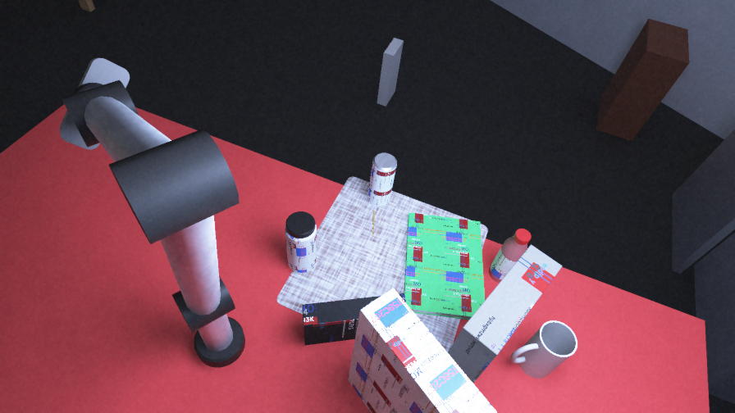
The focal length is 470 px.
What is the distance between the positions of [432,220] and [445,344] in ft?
0.939

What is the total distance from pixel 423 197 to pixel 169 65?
1.544m

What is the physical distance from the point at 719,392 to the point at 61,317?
6.620ft

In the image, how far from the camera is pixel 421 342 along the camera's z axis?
613 millimetres

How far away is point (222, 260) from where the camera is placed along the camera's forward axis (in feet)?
3.256

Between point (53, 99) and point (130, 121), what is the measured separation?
2.292m

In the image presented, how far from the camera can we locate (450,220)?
109.1 cm

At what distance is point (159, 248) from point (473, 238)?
67.9cm

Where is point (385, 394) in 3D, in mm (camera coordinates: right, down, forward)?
(27, 283, 714)

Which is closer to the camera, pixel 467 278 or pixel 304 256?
pixel 304 256

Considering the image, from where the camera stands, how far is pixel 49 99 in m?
2.304

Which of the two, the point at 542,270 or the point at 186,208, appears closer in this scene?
the point at 186,208

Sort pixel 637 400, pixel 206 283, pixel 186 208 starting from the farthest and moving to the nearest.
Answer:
pixel 637 400 > pixel 206 283 > pixel 186 208

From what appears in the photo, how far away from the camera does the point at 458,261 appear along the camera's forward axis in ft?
3.357

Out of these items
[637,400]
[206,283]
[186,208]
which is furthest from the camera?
[637,400]

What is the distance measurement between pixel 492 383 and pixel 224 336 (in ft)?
1.628

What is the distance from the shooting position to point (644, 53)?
2158 millimetres

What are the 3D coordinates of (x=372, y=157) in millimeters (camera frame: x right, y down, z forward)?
(21, -232, 2259)

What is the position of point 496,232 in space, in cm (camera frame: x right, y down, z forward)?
(55.9, 11.2, 205.4)

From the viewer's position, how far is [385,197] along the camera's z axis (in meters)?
1.087

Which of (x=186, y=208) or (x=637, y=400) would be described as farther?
(x=637, y=400)

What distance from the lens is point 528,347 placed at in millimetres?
832

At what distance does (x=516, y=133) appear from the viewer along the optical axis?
245.3 cm
